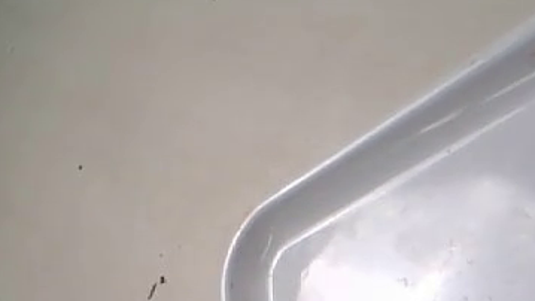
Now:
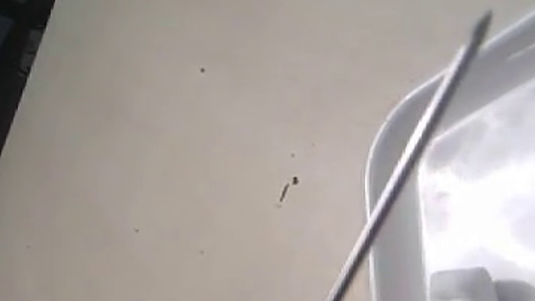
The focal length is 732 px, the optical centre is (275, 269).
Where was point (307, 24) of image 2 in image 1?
[177, 131]
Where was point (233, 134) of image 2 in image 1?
[107, 232]
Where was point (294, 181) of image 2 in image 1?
[161, 280]
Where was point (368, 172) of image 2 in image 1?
[225, 276]
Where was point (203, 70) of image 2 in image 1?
[81, 168]
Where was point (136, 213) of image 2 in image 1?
out of view
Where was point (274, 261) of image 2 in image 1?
out of view
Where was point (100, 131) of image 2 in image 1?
out of view
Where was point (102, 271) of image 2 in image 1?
out of view
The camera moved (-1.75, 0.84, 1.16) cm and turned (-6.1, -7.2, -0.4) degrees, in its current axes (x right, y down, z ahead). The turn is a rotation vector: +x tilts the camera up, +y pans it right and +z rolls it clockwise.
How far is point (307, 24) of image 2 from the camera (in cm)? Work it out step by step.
Same point in image 1: (177, 131)
Lens distortion: small
Without the rotation = (177, 131) rotated by (6.1, 7.2, 0.4) degrees = (270, 49)
Parallax in x = 270 − 307 = -37 px
Pixels from centre = 270 − 275 = -5 px
Depth = (focal length × move right − pixels from centre × move ahead) ÷ parallax = (732 × (-1.75) − (-5) × 1.16) ÷ (-37) = (-1281 − (-5.8)) ÷ (-37) = -1275.2 ÷ (-37) = 34.5 cm
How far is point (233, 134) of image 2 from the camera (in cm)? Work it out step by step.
Same point in image 1: (107, 232)
Lens distortion: small
Without the rotation = (107, 232) rotated by (6.1, 7.2, 0.4) degrees = (201, 154)
Parallax in x = 201 − 233 = -32 px
Pixels from centre = 201 − 275 = -74 px
Depth = (focal length × move right − pixels from centre × move ahead) ÷ parallax = (732 × (-1.75) − (-74) × 1.16) ÷ (-32) = (-1281 − (-85.84)) ÷ (-32) = -1195.16 ÷ (-32) = 37.3 cm
